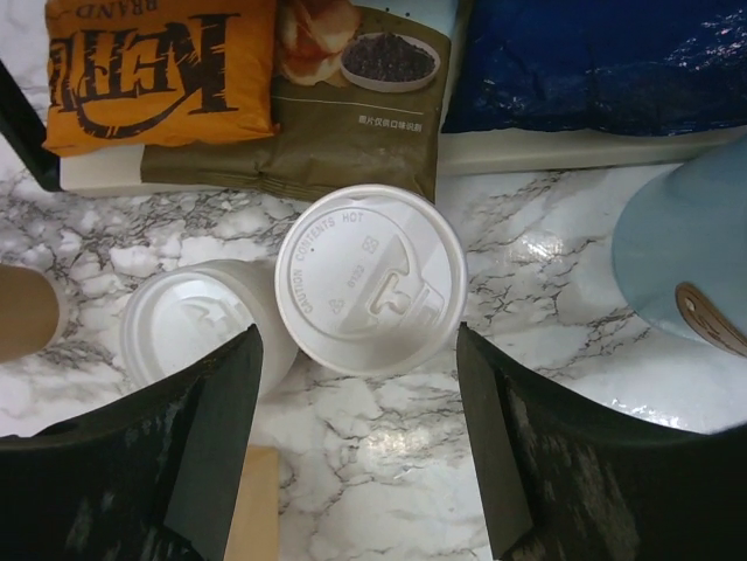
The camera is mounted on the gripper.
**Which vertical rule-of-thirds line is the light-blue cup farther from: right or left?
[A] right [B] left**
B

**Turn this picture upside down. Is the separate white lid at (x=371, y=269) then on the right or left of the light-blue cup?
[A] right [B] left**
A

